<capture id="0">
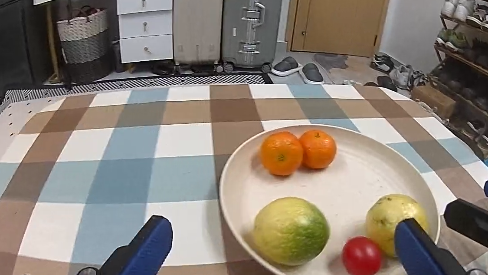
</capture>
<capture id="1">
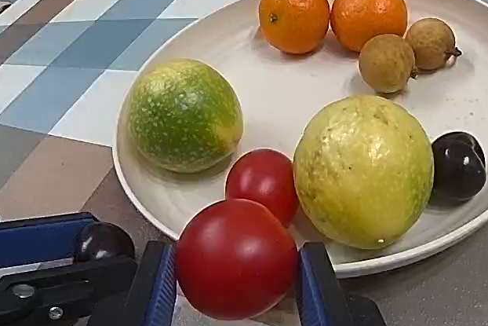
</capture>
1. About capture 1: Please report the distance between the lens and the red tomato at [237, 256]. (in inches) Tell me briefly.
Looks like 4.7 inches.
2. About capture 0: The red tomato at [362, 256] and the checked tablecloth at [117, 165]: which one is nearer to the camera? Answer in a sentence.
I'd say the red tomato.
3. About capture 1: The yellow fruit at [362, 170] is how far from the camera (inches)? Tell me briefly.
Estimated at 6.1 inches.
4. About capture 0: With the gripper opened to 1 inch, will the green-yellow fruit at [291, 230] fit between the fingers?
nope
